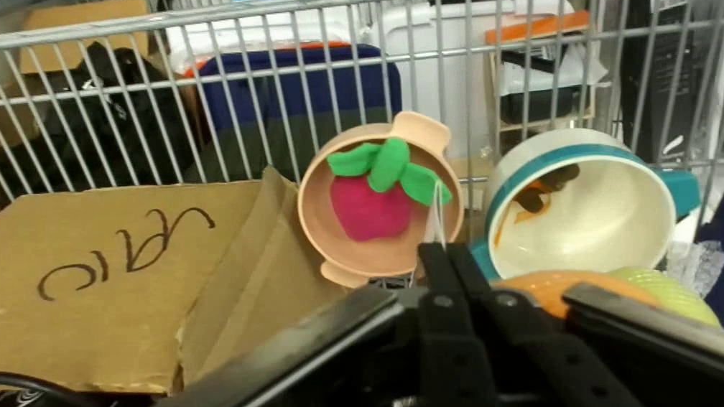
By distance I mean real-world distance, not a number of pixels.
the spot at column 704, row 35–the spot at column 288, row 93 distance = 65.2 centimeters.
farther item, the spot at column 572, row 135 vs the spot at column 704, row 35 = The spot at column 704, row 35.
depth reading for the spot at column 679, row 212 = 36.2 centimeters.
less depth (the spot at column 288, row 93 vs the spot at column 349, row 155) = The spot at column 349, row 155.
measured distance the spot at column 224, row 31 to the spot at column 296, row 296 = 53.1 centimeters.
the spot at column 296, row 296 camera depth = 38.5 centimeters.
